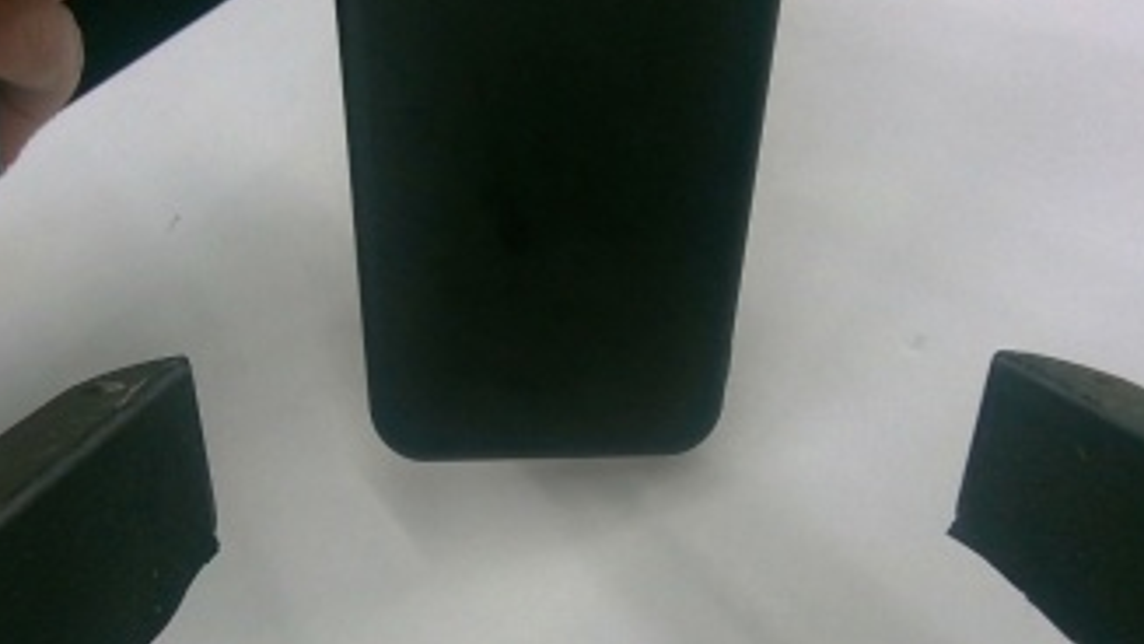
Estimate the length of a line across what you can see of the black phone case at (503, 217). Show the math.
True size ≈ 7.6 cm
Opposite edges: (355, 217), (746, 217)
Apparent size = 746 − 355 = 391 px
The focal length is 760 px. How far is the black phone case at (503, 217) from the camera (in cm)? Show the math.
Depth = focal length × true size / apparent size = 760 × 7.6 / 391 = 14.8 cm
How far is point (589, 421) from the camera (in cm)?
16.7
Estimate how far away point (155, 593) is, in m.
0.075
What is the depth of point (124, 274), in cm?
30.2
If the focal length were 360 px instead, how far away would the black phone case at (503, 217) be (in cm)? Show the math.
Depth = focal length × true size / apparent size = 360 × 7.6 / 391 = 7.0 cm
